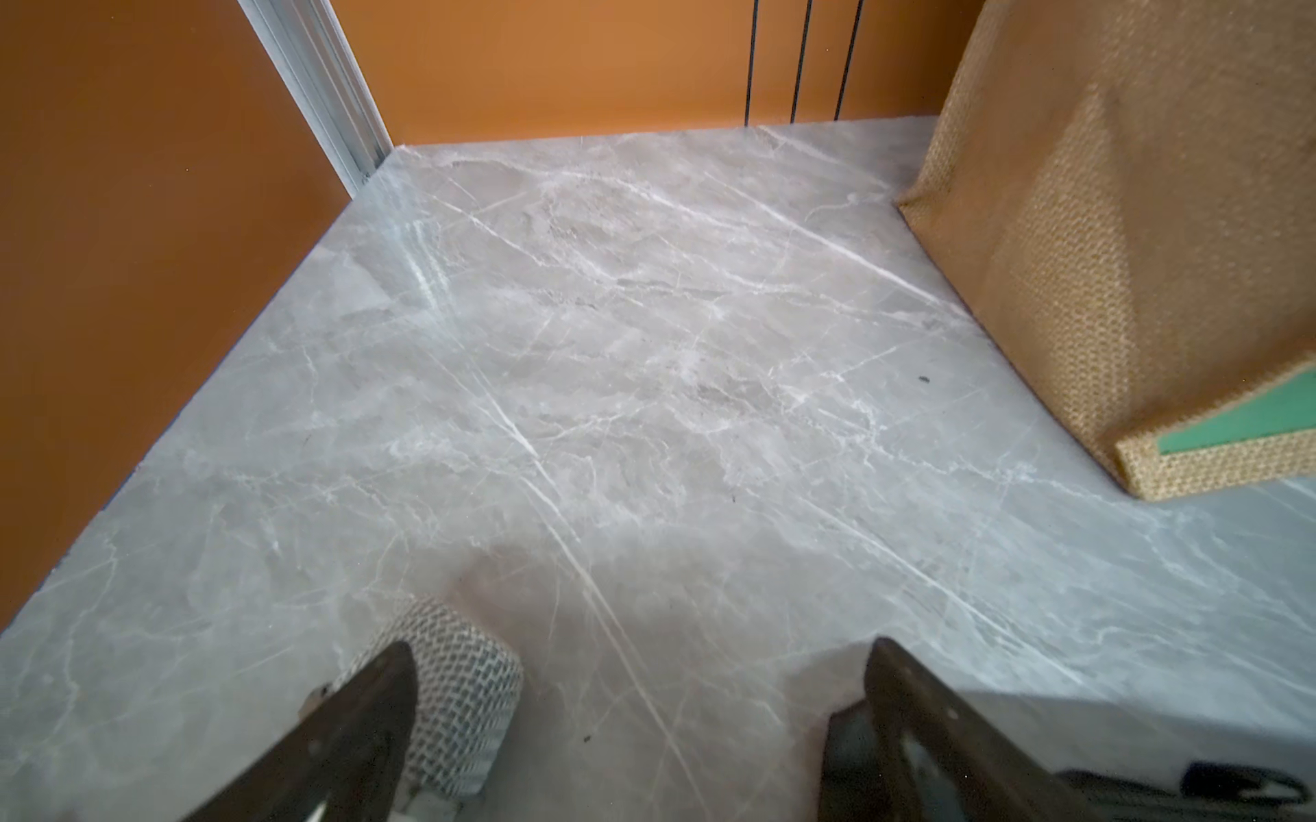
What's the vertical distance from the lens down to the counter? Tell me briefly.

It's 15.9 cm up.

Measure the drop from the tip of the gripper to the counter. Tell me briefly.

I'd estimate 5.4 cm.

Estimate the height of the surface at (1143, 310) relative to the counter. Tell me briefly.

It's 4.5 cm up.

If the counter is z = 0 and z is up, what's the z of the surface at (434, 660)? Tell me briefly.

It's 4.4 cm up.

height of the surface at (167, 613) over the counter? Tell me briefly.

It's 0.0 cm up.

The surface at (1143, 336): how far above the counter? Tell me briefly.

It's 4.0 cm up.

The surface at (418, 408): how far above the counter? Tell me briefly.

It's 0.0 cm up.

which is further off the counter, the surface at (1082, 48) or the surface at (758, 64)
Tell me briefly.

It's the surface at (1082, 48).

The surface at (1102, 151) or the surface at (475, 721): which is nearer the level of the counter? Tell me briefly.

It's the surface at (475, 721).

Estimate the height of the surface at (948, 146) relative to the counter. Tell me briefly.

It's 4.4 cm up.

